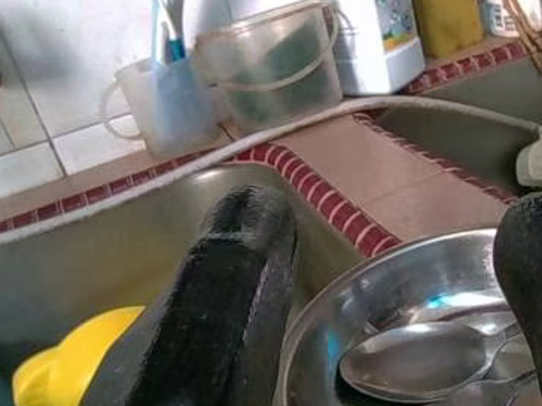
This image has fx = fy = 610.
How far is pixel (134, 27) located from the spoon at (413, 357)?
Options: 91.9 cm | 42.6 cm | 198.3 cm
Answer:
42.6 cm
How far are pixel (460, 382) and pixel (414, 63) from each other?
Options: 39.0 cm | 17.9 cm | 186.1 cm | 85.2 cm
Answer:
39.0 cm
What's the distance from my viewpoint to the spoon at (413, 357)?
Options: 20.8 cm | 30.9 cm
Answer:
20.8 cm
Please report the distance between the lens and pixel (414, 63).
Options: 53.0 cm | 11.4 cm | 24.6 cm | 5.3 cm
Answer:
53.0 cm
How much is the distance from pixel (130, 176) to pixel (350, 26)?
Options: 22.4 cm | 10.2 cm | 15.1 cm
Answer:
22.4 cm
